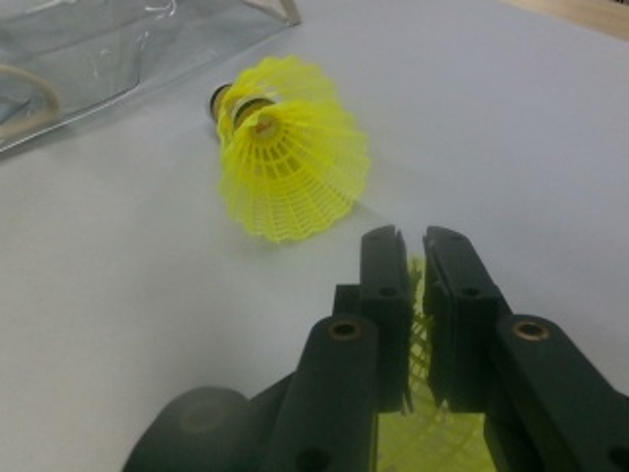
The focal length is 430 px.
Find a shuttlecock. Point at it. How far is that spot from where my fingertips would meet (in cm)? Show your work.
Where the fingertips would meet: at (406, 268), depth ≈ 11.2 cm
Shuttlecock: at (293, 142), depth ≈ 21.5 cm
Forward = object depth - fingertip depth = 21.5 - 11.2 = 10.3 cm
Right of the fingertips ≈ -4.8 cm
Down from the fingertips ≈ -5.6 cm
Straight-line distance = sqrt(forward^2 + right^2 + down^2) = sqrt(10.3^2 + (-4.8)^2 + (-5.6)^2) = 12.7 cm
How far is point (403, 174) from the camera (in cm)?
21.8
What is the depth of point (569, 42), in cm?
28.8
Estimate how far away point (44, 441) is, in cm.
14.5
